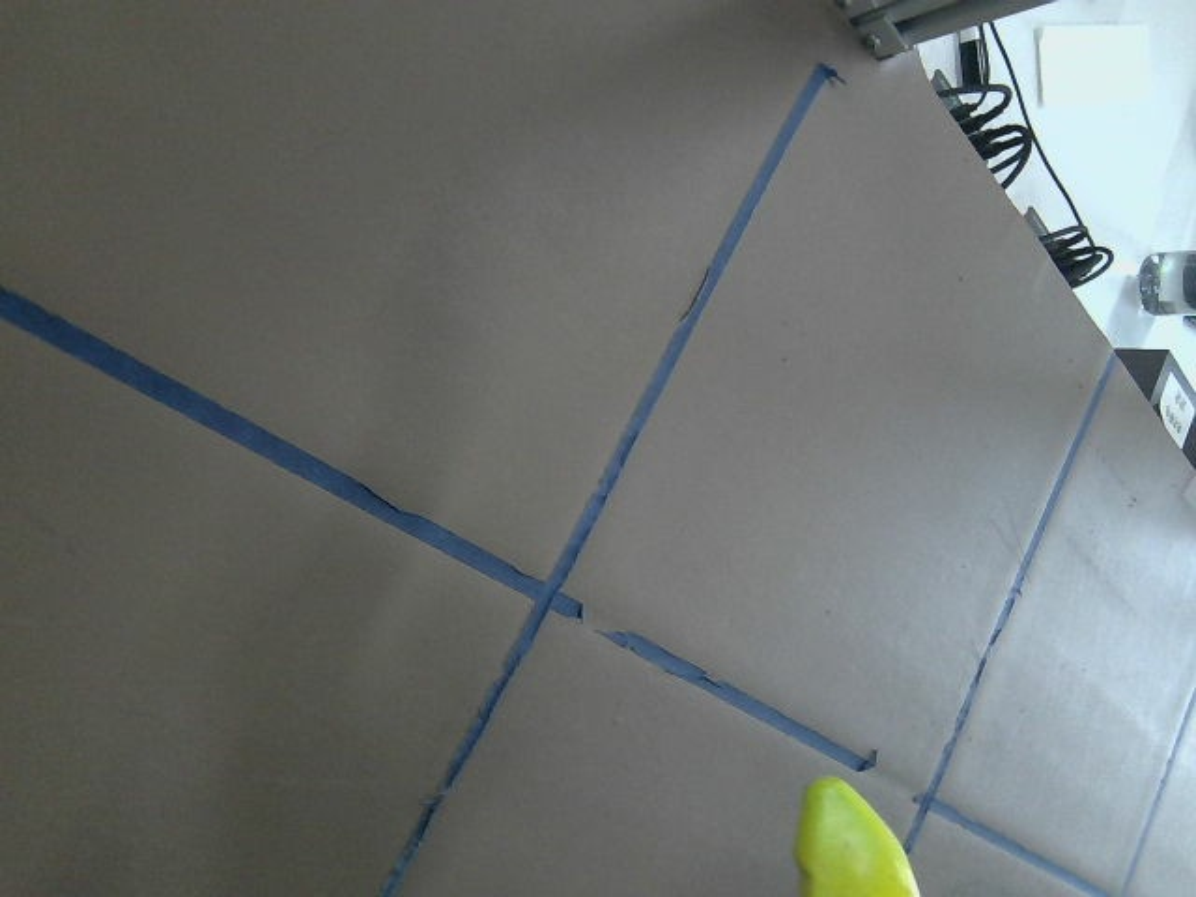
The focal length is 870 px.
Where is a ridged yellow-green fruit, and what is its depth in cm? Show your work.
Location: (849, 854)
Edges: (797, 837), (896, 837)
Apparent size = 896 - 797 = 99 px
Physical size: about 2.8 cm
Depth = focal length * physical size / apparent size = 870 * 2.8 / 99 = 24.6 cm
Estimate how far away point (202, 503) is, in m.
0.338
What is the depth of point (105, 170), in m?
0.308
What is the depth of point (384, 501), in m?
0.379
